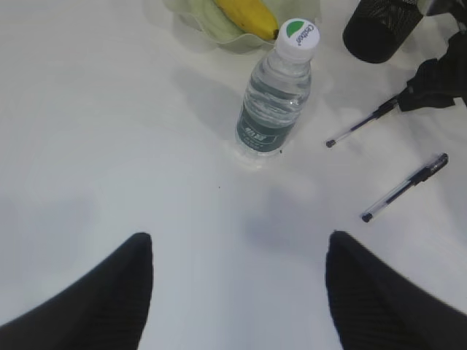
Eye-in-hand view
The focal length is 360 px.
To get to the bottle, does the pen holder seen at <380, 25> need to travel up or down in the frame? Down
Say the robot moves its gripper 20 in forward in the direction it's pointing. Would the fingertips end up past where they'd be level with the bottle? Yes
In image coordinates, is the bottle located right or left of the pen holder seen at <380, 25>? Left
